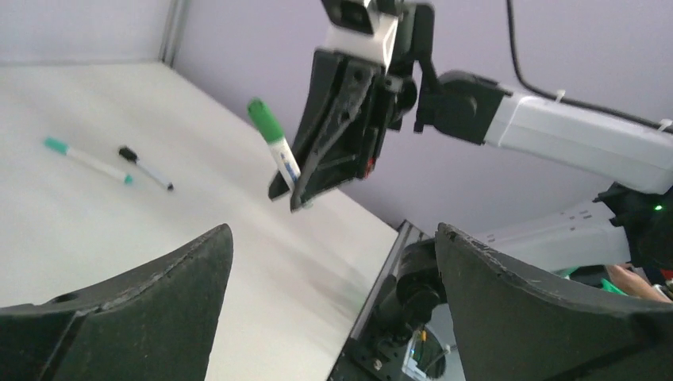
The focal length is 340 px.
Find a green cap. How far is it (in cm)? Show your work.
Pixel: (263, 118)
Endpoints: (250, 101), (278, 140)
Size in the image = sqrt((278 - 250)^2 + (140 - 101)^2) = 48 px
True size: about 2.9 cm
Depth = focal length * true size / size in the image = 340 * 2.9 / 48 = 20.5 cm
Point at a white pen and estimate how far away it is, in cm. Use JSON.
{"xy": [59, 146], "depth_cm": 47.7}
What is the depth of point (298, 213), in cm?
63.2
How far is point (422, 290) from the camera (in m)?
0.425
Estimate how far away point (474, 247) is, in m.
0.112
